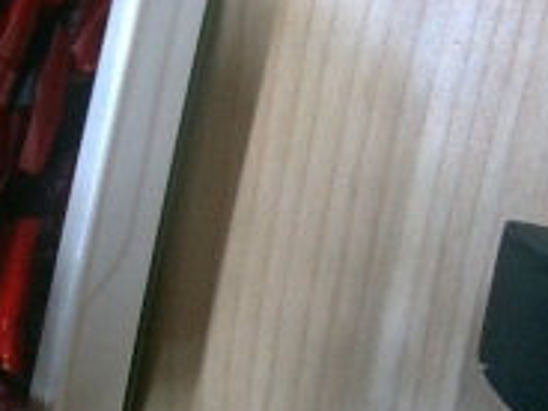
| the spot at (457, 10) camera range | 0.148 m |
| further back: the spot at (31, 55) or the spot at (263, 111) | the spot at (263, 111) |
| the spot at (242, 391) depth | 0.161 m |
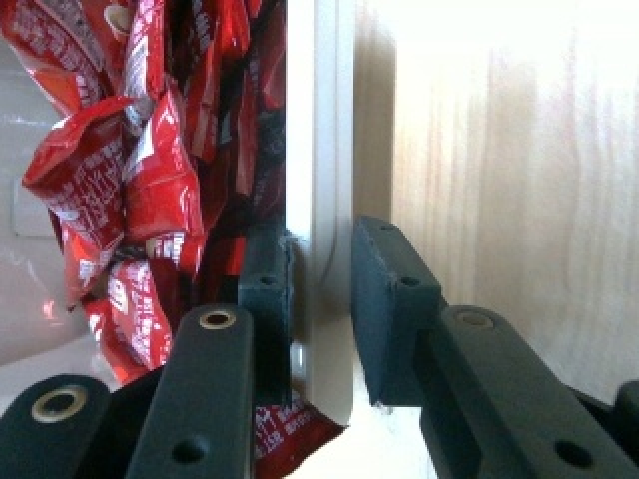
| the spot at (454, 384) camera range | 0.065 m |
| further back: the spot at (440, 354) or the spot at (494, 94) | the spot at (494, 94) |
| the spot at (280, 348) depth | 0.079 m |
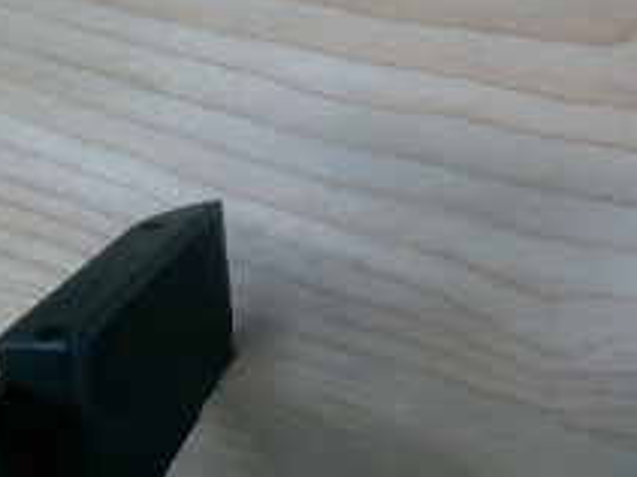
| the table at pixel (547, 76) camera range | 0.117 m |
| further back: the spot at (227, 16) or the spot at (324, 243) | the spot at (227, 16) |
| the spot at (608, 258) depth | 0.100 m |
